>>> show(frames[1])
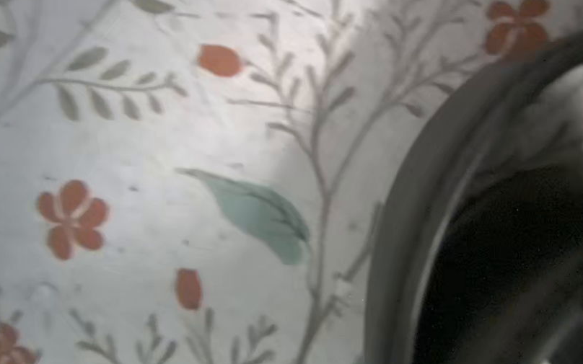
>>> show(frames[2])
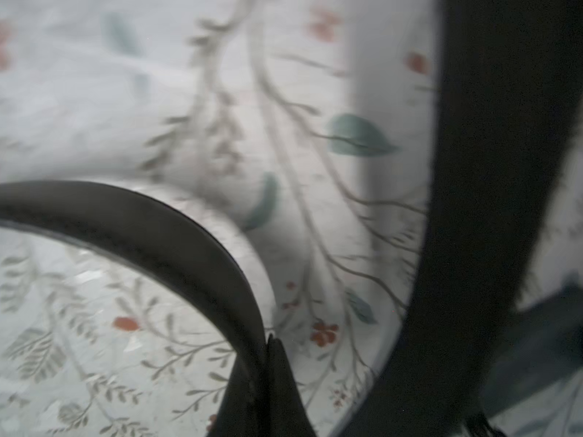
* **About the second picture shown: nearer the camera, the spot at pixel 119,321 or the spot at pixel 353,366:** the spot at pixel 119,321
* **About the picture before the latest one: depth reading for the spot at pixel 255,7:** 4.0 inches
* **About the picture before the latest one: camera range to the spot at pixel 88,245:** 4.9 inches
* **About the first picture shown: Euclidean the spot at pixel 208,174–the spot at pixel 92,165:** 1.0 inches
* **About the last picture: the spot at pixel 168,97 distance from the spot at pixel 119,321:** 3.5 inches
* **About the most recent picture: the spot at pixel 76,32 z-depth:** 2.6 inches
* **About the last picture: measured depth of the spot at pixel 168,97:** 3.1 inches
